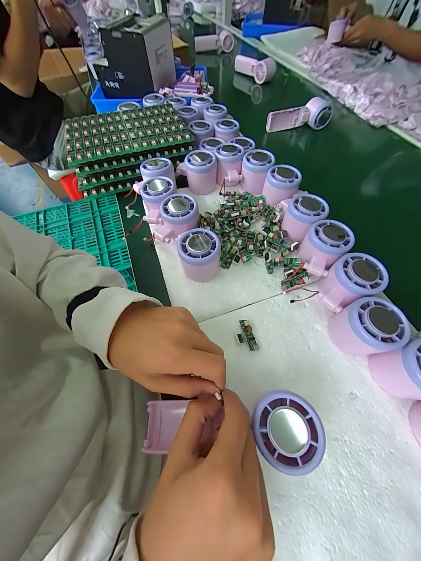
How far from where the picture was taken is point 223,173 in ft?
1.218

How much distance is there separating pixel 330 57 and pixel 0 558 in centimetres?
124.9

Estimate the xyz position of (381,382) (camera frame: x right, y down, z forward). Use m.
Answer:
(0.193, 0.115, 0.222)

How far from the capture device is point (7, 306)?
0.225m

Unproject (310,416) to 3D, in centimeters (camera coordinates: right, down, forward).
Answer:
(8.2, 11.2, 16.3)

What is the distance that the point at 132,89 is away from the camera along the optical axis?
0.533 metres

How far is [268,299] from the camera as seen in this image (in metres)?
0.276

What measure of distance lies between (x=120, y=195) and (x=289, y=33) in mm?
1201

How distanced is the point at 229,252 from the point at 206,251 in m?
0.069

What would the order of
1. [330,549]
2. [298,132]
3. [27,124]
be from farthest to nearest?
[27,124], [298,132], [330,549]

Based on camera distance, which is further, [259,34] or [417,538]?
[259,34]

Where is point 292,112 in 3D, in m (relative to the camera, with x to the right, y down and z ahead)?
(0.206, -0.422, 0.494)

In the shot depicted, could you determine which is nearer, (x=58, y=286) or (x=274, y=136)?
(x=58, y=286)

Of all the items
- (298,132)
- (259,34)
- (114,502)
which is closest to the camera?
(114,502)

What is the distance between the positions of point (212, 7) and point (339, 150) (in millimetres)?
1081

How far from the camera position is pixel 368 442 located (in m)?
0.199

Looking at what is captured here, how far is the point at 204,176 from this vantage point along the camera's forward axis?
1.126ft

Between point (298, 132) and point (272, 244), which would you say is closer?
point (272, 244)

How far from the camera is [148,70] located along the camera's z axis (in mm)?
485

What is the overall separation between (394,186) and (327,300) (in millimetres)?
619

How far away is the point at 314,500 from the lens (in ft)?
0.590

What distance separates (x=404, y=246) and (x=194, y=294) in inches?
28.86

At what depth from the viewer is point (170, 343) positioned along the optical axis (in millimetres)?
175
